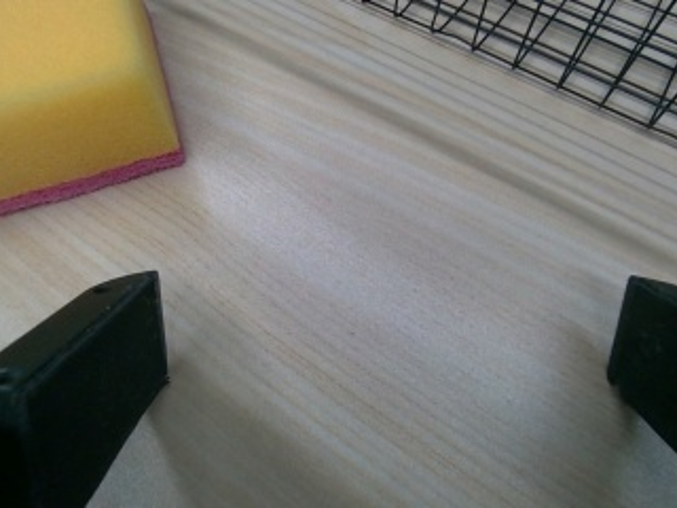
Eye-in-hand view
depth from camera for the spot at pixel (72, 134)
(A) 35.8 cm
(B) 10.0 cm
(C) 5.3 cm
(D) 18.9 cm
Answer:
(B)
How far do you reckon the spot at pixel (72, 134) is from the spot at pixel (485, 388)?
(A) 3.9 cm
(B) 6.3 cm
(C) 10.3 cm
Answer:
(C)
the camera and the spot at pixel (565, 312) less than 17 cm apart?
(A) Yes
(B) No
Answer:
(A)
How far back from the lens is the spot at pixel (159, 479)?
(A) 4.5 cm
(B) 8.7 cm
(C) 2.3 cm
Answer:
(B)
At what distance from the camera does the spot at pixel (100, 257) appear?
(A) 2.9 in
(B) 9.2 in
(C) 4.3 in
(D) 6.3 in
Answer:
(C)
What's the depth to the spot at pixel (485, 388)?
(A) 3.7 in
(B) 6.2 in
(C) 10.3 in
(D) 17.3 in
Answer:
(A)
